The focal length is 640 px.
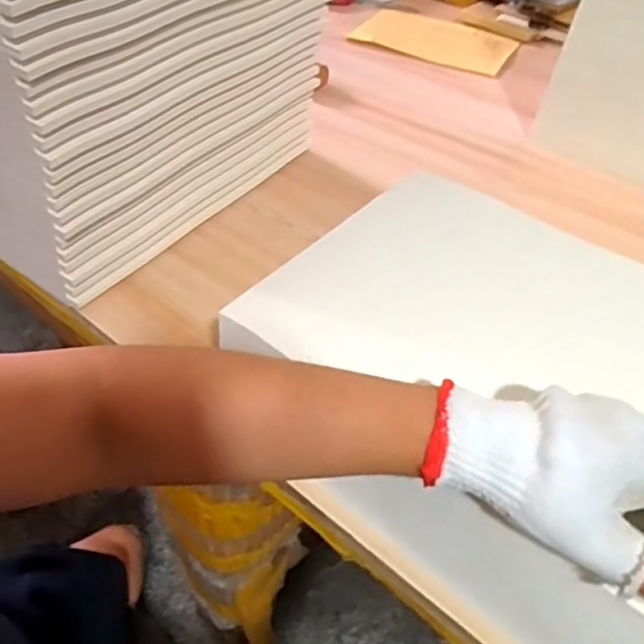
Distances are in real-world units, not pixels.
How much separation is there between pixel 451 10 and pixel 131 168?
2.768 feet

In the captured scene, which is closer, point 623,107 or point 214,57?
point 214,57

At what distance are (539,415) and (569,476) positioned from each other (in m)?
0.03

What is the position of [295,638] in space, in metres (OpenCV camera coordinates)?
(-0.057, 0.547, 1.204)

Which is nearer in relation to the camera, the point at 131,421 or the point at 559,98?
the point at 131,421

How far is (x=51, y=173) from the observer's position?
1.482ft

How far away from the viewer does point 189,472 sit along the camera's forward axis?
13.63 inches

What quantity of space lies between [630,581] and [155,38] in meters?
0.46

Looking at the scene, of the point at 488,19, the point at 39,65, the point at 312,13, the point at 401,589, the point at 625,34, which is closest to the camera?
the point at 39,65

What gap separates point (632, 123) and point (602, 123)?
3.3cm

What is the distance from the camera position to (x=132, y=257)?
59.0 cm

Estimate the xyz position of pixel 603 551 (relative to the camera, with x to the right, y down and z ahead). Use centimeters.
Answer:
(12.3, 10.0, 31.9)

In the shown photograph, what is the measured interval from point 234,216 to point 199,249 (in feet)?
0.22

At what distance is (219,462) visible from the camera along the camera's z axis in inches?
13.49

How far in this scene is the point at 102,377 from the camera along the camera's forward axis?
13.40 inches

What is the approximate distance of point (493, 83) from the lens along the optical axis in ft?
3.14

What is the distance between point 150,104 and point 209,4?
0.331ft

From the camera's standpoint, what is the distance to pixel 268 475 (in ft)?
1.17

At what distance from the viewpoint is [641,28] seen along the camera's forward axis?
0.72 m

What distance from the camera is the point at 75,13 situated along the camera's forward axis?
0.40m

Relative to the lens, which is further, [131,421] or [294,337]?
[294,337]

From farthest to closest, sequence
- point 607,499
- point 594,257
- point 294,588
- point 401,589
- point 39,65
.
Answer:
point 294,588
point 594,257
point 401,589
point 39,65
point 607,499

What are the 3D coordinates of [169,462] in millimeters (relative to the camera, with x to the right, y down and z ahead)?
(-83, 72, 341)
